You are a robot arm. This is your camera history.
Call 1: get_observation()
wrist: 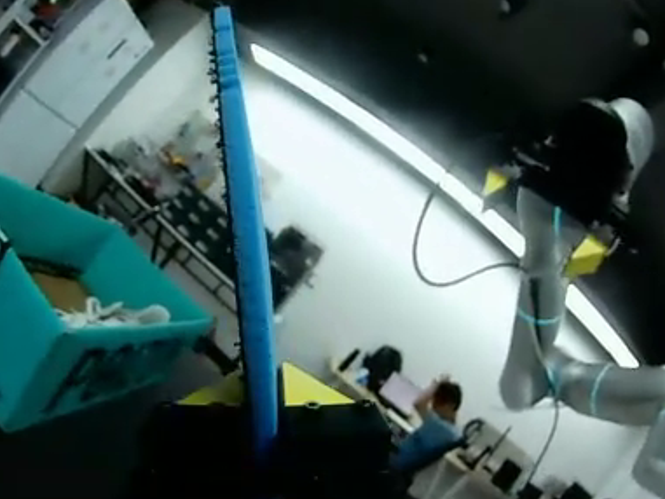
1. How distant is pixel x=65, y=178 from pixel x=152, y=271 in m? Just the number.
3.20
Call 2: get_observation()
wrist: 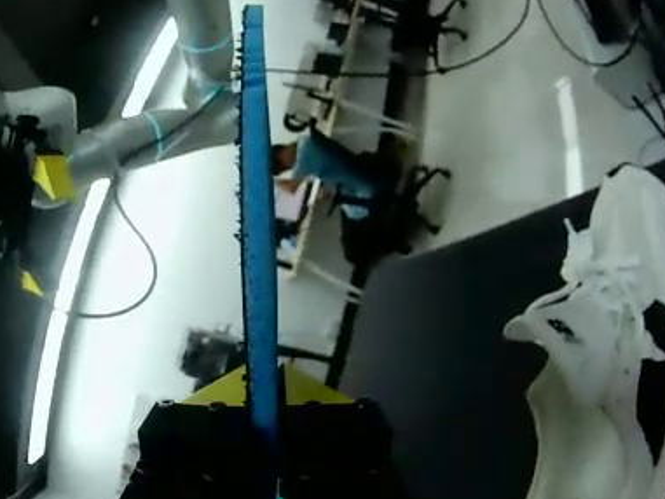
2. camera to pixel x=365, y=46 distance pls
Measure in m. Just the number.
3.80
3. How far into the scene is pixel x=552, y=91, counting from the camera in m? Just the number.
1.35
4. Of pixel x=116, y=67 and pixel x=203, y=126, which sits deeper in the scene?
pixel x=116, y=67
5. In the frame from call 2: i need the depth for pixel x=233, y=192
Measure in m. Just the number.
3.22
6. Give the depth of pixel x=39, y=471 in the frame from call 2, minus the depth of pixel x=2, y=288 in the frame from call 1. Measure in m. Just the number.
2.09
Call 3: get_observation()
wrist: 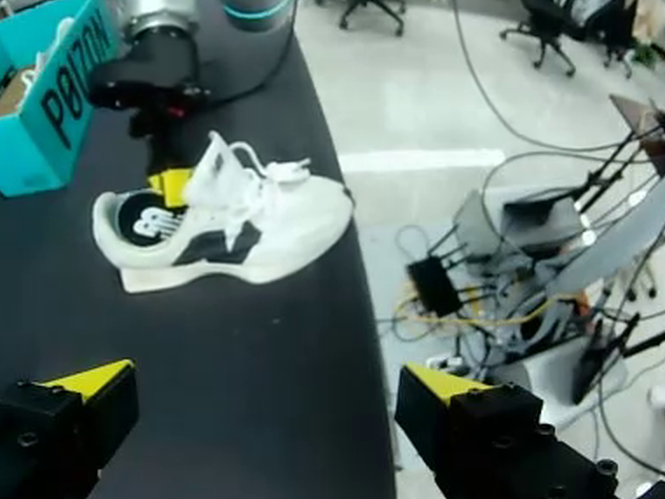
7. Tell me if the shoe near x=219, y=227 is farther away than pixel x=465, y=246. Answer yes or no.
No
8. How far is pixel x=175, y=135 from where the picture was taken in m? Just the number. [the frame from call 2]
0.57
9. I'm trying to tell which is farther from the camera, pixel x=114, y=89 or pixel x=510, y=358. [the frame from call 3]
pixel x=510, y=358
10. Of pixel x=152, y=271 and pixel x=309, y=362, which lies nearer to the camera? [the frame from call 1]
pixel x=152, y=271
